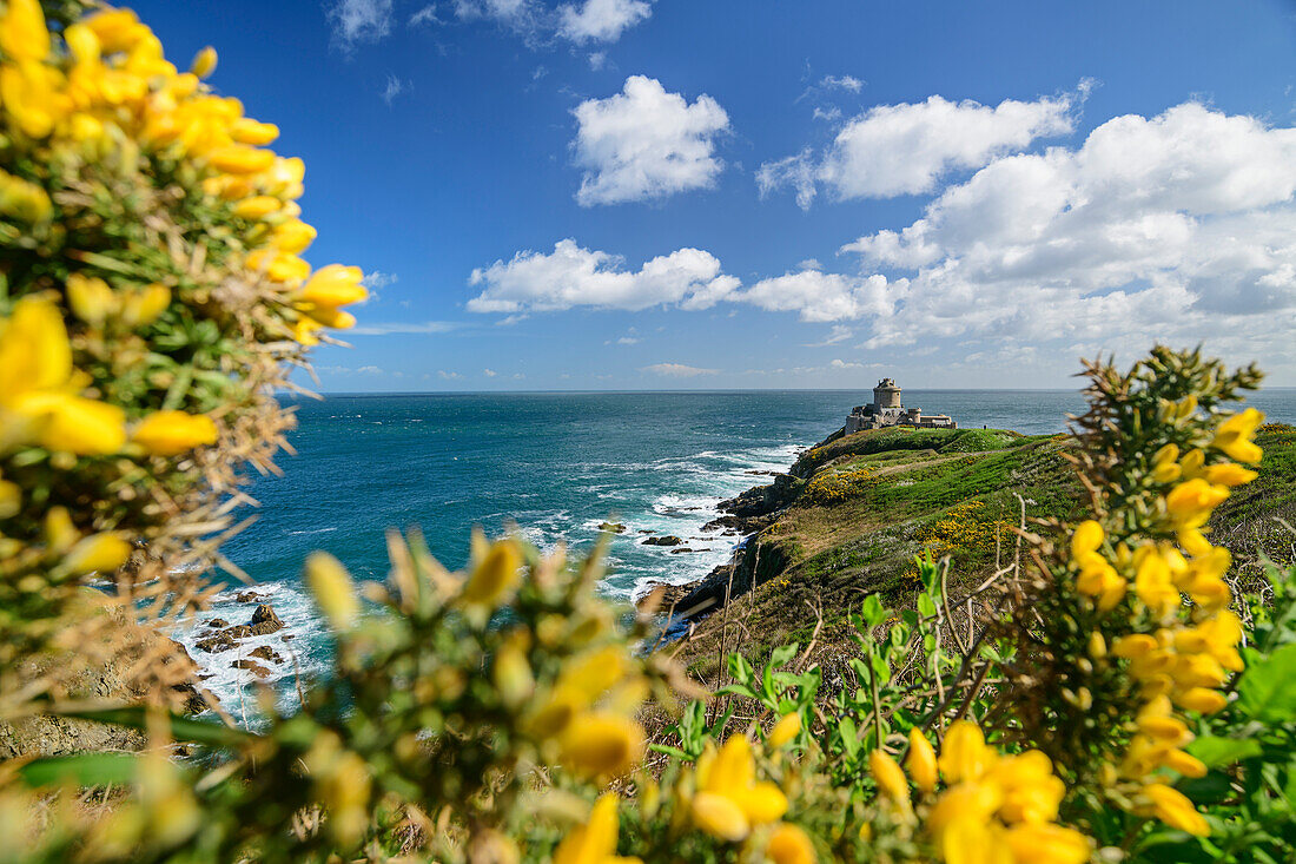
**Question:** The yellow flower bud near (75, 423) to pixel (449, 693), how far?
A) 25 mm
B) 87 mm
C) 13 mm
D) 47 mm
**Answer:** B)

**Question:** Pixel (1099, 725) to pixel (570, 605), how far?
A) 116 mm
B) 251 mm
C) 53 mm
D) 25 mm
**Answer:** A)

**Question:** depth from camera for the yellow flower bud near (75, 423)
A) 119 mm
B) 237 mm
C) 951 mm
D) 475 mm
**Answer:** A)

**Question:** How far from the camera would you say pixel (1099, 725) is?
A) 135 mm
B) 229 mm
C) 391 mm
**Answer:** A)

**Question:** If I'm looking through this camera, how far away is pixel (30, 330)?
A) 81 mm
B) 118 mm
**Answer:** B)

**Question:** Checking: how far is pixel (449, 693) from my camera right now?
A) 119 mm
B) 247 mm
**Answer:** A)

